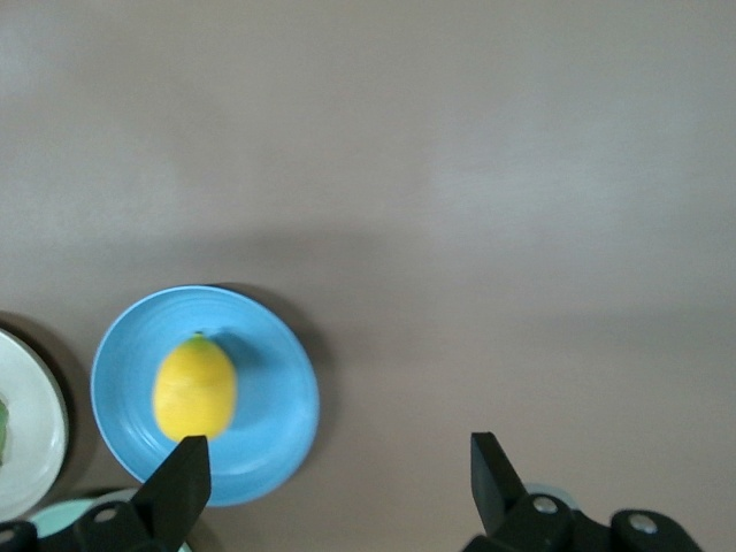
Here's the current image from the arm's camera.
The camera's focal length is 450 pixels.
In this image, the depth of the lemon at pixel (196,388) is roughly 33 cm.
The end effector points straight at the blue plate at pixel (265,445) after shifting 8 cm left and 11 cm down.
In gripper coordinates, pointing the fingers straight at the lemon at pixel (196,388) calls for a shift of 12 cm left and 4 cm down.
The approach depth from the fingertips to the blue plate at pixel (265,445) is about 21 cm.
